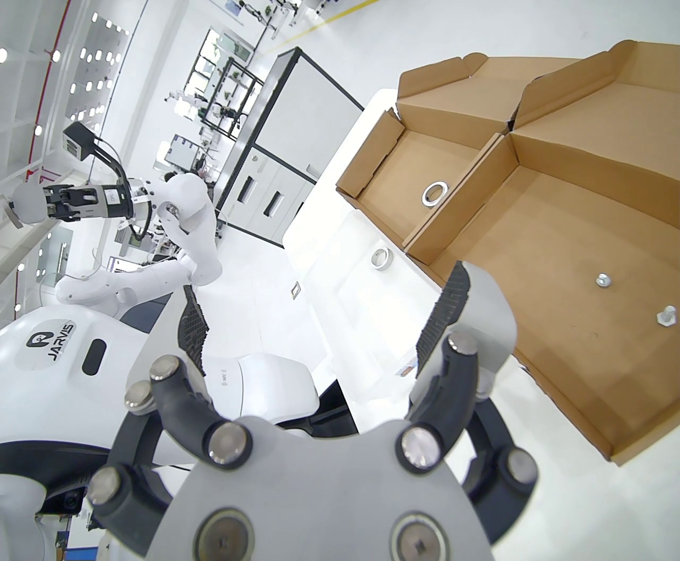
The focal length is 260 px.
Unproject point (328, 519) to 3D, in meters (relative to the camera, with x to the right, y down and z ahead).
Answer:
(0.001, 0.047, 0.046)

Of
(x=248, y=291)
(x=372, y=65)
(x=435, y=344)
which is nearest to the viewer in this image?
(x=435, y=344)

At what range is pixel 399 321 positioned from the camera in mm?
450

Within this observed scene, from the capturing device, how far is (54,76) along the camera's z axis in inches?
151.14

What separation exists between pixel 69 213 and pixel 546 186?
703 millimetres

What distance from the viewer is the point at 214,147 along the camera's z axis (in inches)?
186.93

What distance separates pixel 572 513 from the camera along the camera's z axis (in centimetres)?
21.2

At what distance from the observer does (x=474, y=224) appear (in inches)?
15.47

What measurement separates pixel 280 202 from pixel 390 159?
629mm

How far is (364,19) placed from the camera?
2.72 m

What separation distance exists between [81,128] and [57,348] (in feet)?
1.11

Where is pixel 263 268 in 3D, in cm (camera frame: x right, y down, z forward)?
(-72.2, -5.5, 297.6)

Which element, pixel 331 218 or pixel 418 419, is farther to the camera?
pixel 331 218

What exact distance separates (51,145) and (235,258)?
448.5 centimetres

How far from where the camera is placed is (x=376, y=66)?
2.20 m

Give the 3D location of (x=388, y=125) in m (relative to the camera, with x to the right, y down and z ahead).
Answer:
(0.150, -0.349, 0.586)

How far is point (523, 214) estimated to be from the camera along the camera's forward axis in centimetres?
34.1

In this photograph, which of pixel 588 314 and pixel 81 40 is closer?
pixel 588 314

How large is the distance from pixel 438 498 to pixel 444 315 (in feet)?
0.17

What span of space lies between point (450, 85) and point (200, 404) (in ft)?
2.42

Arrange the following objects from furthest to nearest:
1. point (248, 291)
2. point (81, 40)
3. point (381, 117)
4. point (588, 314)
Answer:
point (81, 40) → point (248, 291) → point (381, 117) → point (588, 314)

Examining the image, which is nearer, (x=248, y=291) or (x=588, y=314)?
(x=588, y=314)

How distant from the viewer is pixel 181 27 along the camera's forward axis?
4.30 meters
